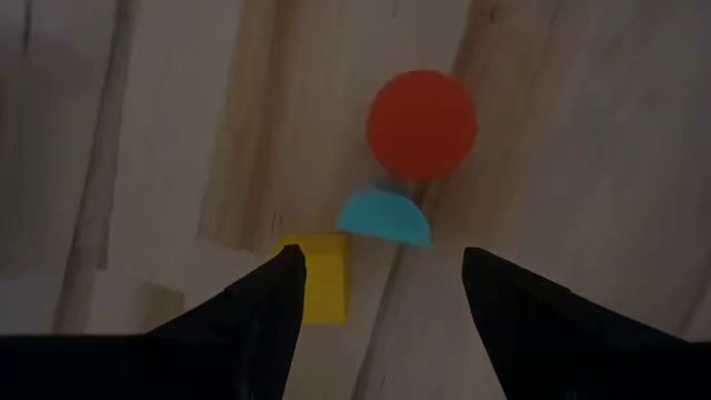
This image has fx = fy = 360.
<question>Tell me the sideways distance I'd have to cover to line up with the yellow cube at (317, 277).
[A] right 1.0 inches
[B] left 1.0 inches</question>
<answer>B</answer>
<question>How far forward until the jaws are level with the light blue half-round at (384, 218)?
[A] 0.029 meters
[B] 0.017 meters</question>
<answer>A</answer>
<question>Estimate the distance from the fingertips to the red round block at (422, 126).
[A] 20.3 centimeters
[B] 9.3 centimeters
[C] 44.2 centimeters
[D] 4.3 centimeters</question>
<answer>D</answer>
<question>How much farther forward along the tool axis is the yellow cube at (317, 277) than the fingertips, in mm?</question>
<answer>25 millimeters</answer>
